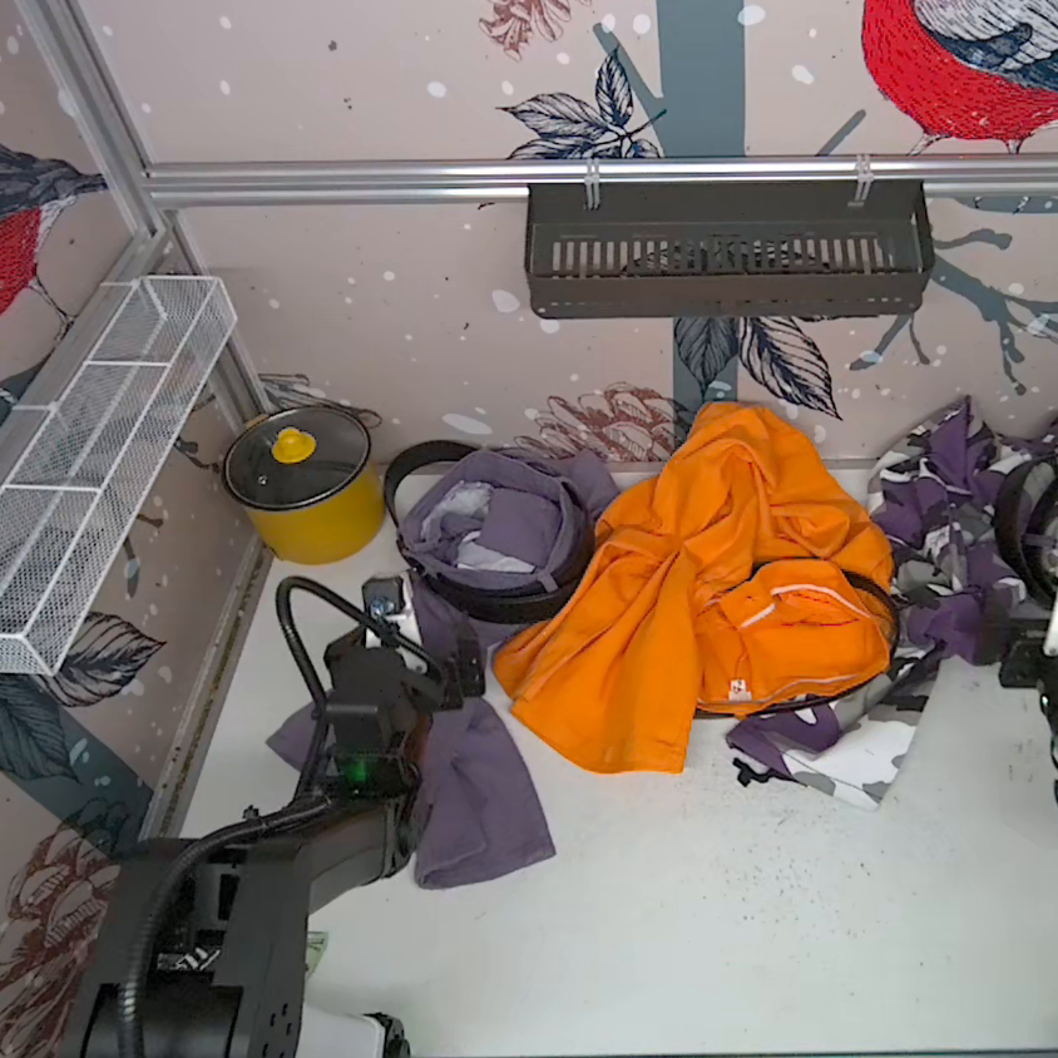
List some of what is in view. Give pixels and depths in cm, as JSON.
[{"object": "black hanging basket", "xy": [628, 251], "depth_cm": 108.2}, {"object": "white wire mesh shelf", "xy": [63, 483], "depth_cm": 79.1}]
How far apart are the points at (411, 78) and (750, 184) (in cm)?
35.3
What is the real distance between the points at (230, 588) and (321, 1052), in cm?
74.1
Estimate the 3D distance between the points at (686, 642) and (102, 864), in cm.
62.2
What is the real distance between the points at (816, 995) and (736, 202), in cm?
78.2
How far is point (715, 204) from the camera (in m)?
0.949
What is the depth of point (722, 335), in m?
1.131
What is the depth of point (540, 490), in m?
1.103
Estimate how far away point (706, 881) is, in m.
0.880
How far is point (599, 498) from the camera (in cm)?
112.9
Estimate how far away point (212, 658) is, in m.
1.101
